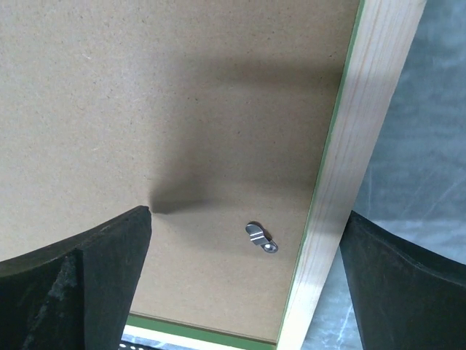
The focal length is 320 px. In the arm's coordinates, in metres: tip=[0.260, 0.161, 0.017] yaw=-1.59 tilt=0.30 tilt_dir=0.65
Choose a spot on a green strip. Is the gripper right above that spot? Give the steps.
Green strip: at (183, 331)
Going straight down, the gripper lands at: (244, 208)
Gap right in the picture ≈ -0.046 m
Gap up in the picture ≈ -0.120 m
Picture right, in the arm's axes = (cos(yaw), sin(yaw)) = (cos(-1.59), sin(-1.59)) = (-0.019, -1.000)
Picture up, in the arm's axes = (-sin(yaw), cos(yaw)) = (1.000, -0.019)
Move = gap right · picture right + gap up · picture up = -0.046 · (-0.019, -1.000) + (-0.120) · (1.000, -0.019) = (-0.119, 0.048) m
Target = tip + move = (0.260, 0.161) + (-0.119, 0.048) = (0.141, 0.209) m
Length of the move = √((-0.119)² + 0.048²) = 0.128 m
Lined up (within 0.02 m)? 0.128 ≥ 0.02, so no
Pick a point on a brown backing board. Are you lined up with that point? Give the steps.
Brown backing board: at (123, 105)
Going straight down, the gripper lands at: (244, 208)
Gap right in the picture ≈ -0.049 m
Gap up in the picture ≈ 0.050 m
Picture right, in the arm's axes = (cos(yaw), sin(yaw)) = (cos(-1.59), sin(-1.59)) = (-0.019, -1.000)
Picture up, in the arm's axes = (-sin(yaw), cos(yaw)) = (1.000, -0.019)
Move = gap right · picture right + gap up · picture up = -0.049 · (-0.019, -1.000) + 0.050 · (1.000, -0.019) = (0.051, 0.048) m
Target = tip + move = (0.260, 0.161) + (0.051, 0.048) = (0.311, 0.209) m
Length of the move = √(0.051² + 0.048²) = 0.070 m
Lined up (within 0.02 m)? 0.070 ≥ 0.02, so no
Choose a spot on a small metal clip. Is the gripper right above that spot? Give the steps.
Small metal clip: at (258, 236)
Going straight down, the gripper lands at: (244, 208)
Gap right in the picture ≈ 0.007 m
Gap up in the picture ≈ -0.017 m
Picture right, in the arm's axes = (cos(yaw), sin(yaw)) = (cos(-1.59), sin(-1.59)) = (-0.019, -1.000)
Picture up, in the arm's axes = (-sin(yaw), cos(yaw)) = (1.000, -0.019)
Move = gap right · picture right + gap up · picture up = 0.007 · (-0.019, -1.000) + (-0.017) · (1.000, -0.019) = (-0.017, -0.007) m
Target = tip + move = (0.260, 0.161) + (-0.017, -0.007) = (0.243, 0.154) m
Length of the move = √((-0.017)² + (-0.007)²) = 0.018 m
Lined up (within 0.02 m)? 0.018 < 0.02, so yes
